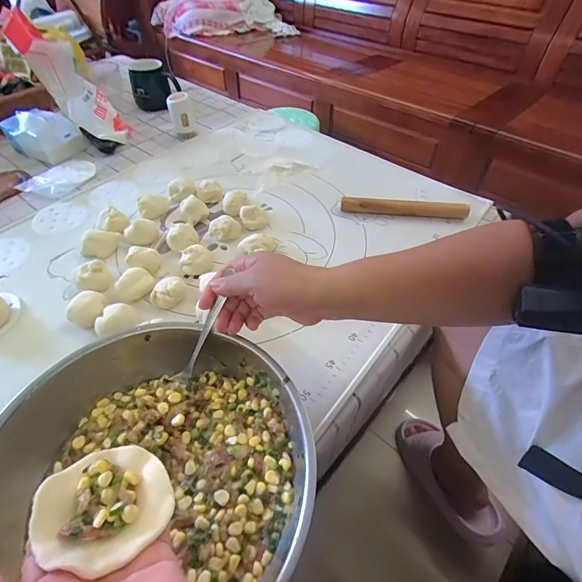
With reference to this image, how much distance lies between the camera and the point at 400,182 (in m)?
0.72

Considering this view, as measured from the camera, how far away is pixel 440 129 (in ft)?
3.82

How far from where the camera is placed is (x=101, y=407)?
0.37 meters

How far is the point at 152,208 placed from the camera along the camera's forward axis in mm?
598

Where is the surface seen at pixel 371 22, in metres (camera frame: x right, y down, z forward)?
(0.370, -1.242, 1.656)

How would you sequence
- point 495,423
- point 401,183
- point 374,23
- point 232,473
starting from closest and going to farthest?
point 232,473, point 495,423, point 401,183, point 374,23

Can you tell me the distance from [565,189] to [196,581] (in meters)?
1.32

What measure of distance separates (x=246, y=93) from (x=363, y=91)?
27.03 inches

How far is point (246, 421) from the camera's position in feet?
1.11

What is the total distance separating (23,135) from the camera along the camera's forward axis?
69.8cm

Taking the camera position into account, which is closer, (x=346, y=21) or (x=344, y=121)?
(x=344, y=121)

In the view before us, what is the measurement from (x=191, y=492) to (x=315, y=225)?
43.1 cm

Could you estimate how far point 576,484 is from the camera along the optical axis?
1.140ft

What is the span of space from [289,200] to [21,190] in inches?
19.35

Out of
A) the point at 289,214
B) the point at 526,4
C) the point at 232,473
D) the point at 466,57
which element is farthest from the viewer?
the point at 466,57

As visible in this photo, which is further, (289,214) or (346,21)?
(346,21)

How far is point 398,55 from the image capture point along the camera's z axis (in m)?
1.60

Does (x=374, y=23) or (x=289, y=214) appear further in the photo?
(x=374, y=23)

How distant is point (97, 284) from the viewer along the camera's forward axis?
0.49m

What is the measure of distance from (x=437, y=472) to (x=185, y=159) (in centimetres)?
80.8

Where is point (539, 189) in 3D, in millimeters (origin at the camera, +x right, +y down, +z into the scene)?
(775, -317, 1117)

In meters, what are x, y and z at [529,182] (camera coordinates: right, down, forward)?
(0.742, -0.338, 1.116)

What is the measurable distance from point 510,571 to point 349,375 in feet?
1.57
